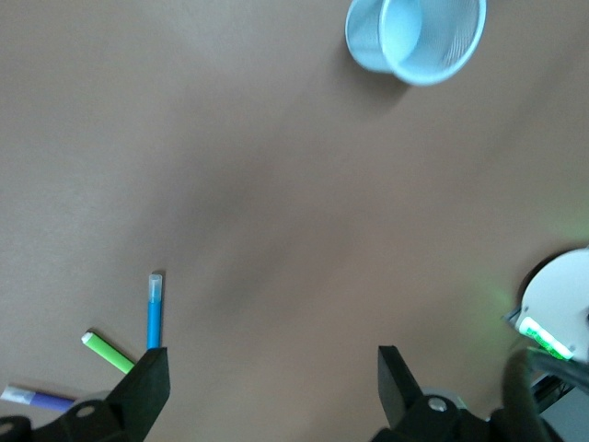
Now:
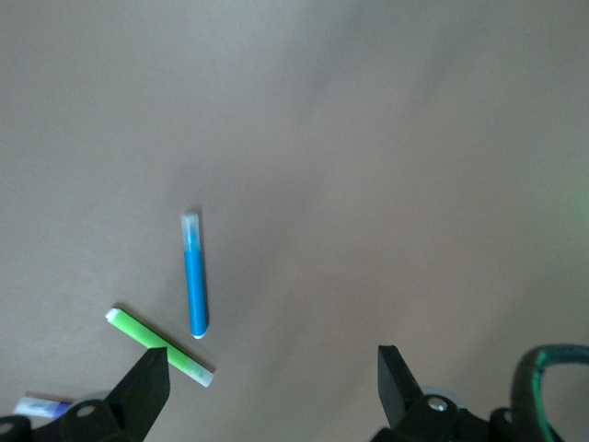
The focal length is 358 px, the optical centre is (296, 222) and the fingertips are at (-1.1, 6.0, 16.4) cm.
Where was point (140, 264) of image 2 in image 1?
[112, 304]
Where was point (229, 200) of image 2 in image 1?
[187, 269]
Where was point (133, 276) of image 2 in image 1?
[106, 311]
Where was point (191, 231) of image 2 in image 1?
[156, 287]
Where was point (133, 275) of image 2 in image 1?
[106, 311]
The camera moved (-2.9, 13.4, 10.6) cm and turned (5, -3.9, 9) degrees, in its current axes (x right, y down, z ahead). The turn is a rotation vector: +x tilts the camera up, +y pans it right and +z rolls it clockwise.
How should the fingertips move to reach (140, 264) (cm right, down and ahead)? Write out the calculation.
In image 1: (112, 304)
Lens distortion: small
Corrected for the turn = (112, 304) rotated by (-5, 3.9, -9) degrees = (154, 361)
Shift in y = 361 - 264 = 97 px
Pixels from centre = 361 - 222 = 139 px
Depth = (focal length × move down - pixels from centre × move ahead) / shift = (358 × 13.4 - 139 × 10.6) / 97 = (4797.2 - 1473.4) / 97 = 3323.8 / 97 = 34.3 cm
Right of the camera ≈ -15.1 cm
Down from the camera ≈ 4.1 cm
From the fingertips = (right, down, depth) - fingertips = (-15.1, 4.1, 34.3) - (-1.1, 6.0, 16.4) = (-14.0, -1.9, 17.9) cm
Would the fingertips close on that exact spot? no
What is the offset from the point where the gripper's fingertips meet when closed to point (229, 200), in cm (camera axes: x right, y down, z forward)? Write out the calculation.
In image 1: (187, 269)
Lens distortion: small
Corrected for the turn = (187, 269) rotated by (-5, 3.9, -9) degrees = (222, 315)
Shift in y = 315 - 200 = 115 px
Pixels from centre = 315 - 222 = 93 px
Depth = (focal length × move down - pixels from centre × move ahead) / shift = (358 × 13.4 - 93 × 10.6) / 115 = (4797.2 - 985.8) / 115 = 3811.4 / 115 = 33.1 cm
Right of the camera = (x - centre x) × depth / focal length = (229 - 296) × 33.1 / 358 = -6.2 cm
Down from the camera = (y - centre y) × depth / focal length = (200 - 222) × 33.1 / 358 = -2.0 cm
From the fingertips = (right, down, depth) - fingertips = (-6.2, -2.0, 33.1) - (-1.1, 6.0, 16.4) = (-5.1, -8.0, 16.7) cm
Would the fingertips close on that exact spot? no
